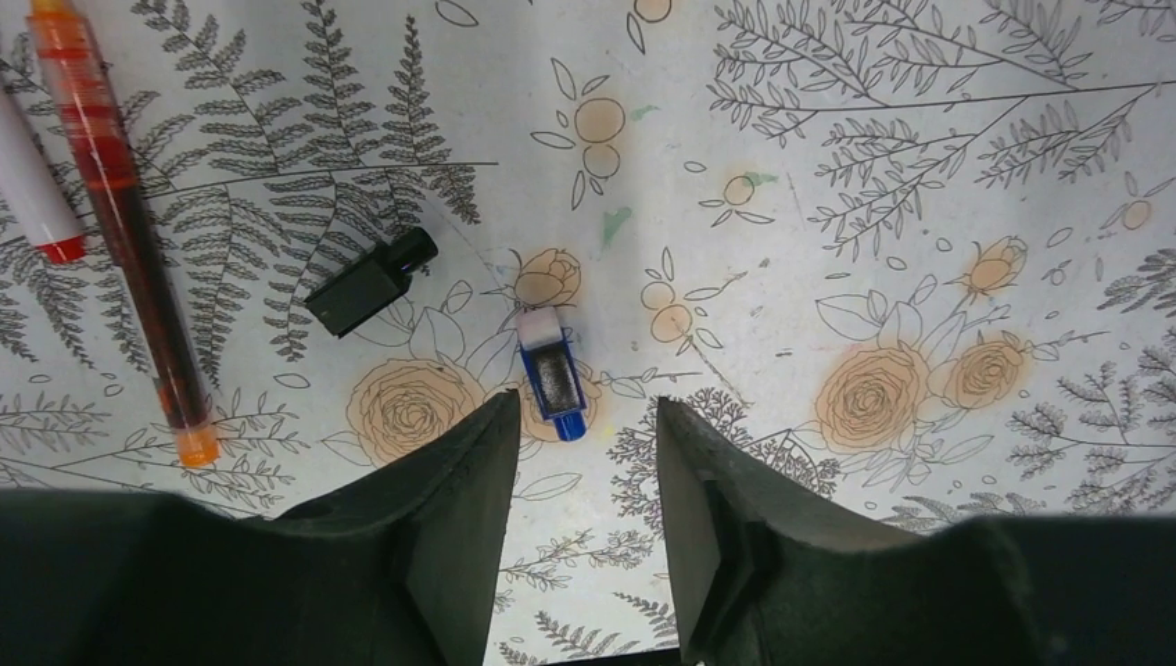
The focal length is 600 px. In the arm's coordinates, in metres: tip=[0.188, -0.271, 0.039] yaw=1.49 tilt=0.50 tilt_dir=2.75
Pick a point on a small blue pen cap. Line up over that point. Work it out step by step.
Small blue pen cap: at (552, 375)
Going straight down, the gripper lands at: (572, 382)
Offset right in the image ≈ -0.005 m
Offset up in the image ≈ 0.003 m
Image right, in the arm's axes = (cos(yaw), sin(yaw)) = (cos(1.49), sin(1.49)) = (0.081, 0.997)
Image up, in the arm's axes = (-sin(yaw), cos(yaw)) = (-0.997, 0.081)
Move = offset right · image right + offset up · image up = -0.005 · (0.081, 0.997) + 0.003 · (-0.997, 0.081) = (-0.003, -0.005) m
Goal = tip + move = (0.188, -0.271) + (-0.003, -0.005) = (0.185, -0.276) m
Distance to move = √((-0.003)² + (-0.005)²) = 0.006 m
Lined up before the move (within 0.02 m)? 0.006 < 0.02, so yes
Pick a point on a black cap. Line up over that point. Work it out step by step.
Black cap: at (368, 282)
Going straight down, the gripper lands at: (572, 382)
Offset right in the image ≈ -0.050 m
Offset up in the image ≈ 0.031 m
Image right, in the arm's axes = (cos(yaw), sin(yaw)) = (cos(1.49), sin(1.49)) = (0.081, 0.997)
Image up, in the arm's axes = (-sin(yaw), cos(yaw)) = (-0.997, 0.081)
Move = offset right · image right + offset up · image up = -0.050 · (0.081, 0.997) + 0.031 · (-0.997, 0.081) = (-0.035, -0.047) m
Goal = tip + move = (0.188, -0.271) + (-0.035, -0.047) = (0.153, -0.318) m
Distance to move = √((-0.035)² + (-0.047)²) = 0.059 m
Lined up before the move (within 0.02 m)? 0.059 ≥ 0.02, so no
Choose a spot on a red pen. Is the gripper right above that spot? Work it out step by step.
Red pen: at (125, 222)
Going straight down, the gripper lands at: (572, 382)
Offset right in the image ≈ -0.103 m
Offset up in the image ≈ 0.047 m
Image right, in the arm's axes = (cos(yaw), sin(yaw)) = (cos(1.49), sin(1.49)) = (0.081, 0.997)
Image up, in the arm's axes = (-sin(yaw), cos(yaw)) = (-0.997, 0.081)
Move = offset right · image right + offset up · image up = -0.103 · (0.081, 0.997) + 0.047 · (-0.997, 0.081) = (-0.055, -0.099) m
Goal = tip + move = (0.188, -0.271) + (-0.055, -0.099) = (0.133, -0.370) m
Distance to move = √((-0.055)² + (-0.099)²) = 0.113 m
Lined up (within 0.02 m)? 0.113 ≥ 0.02, so no
